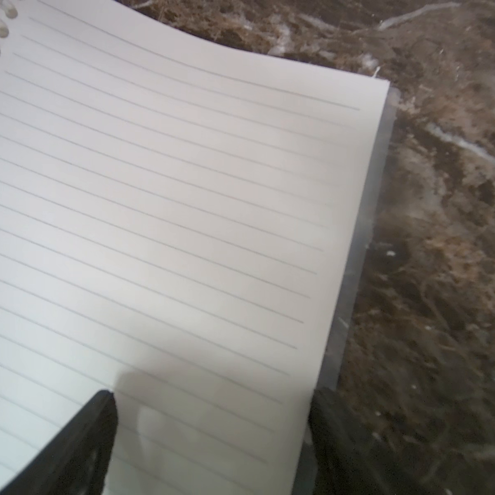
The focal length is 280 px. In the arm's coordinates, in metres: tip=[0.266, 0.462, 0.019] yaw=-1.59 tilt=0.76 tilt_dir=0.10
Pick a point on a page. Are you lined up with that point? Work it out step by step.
Page: pixel (116, 246)
Spot straight below the gripper: (214, 402)
Error right in the picture ~ -0.038 m
Error up in the picture ~ 0.051 m
Picture right, in the arm's axes = (cos(yaw), sin(yaw)) = (cos(-1.59), sin(-1.59)) = (-0.019, -1.000)
Picture up, in the arm's axes = (-sin(yaw), cos(yaw)) = (1.000, -0.019)
Move = error right * picture right + error up * picture up = -0.038 * (-0.019, -1.000) + 0.051 * (1.000, -0.019) = (0.052, 0.037) m
New position = tip + move = (0.266, 0.462) + (0.052, 0.037) = (0.318, 0.499) m
Distance to move = sqrt(0.052**2 + 0.037**2) = 0.064 m
Lined up (within 0.02 m)? 0.064 >= 0.02, so no
